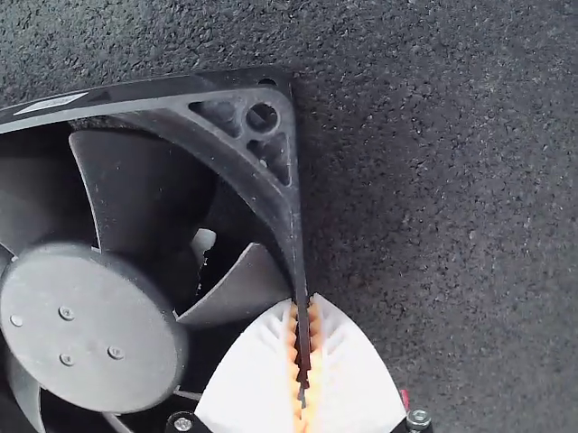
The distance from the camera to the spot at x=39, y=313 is 86 mm.
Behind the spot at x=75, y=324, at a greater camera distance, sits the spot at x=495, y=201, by 27 mm.
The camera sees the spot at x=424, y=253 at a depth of 119 mm.
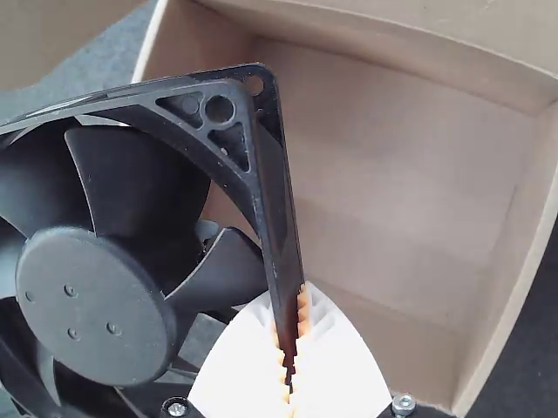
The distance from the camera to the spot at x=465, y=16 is 133 mm.
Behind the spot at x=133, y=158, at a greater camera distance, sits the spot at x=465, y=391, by 34 mm.
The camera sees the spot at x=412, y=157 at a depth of 237 mm.
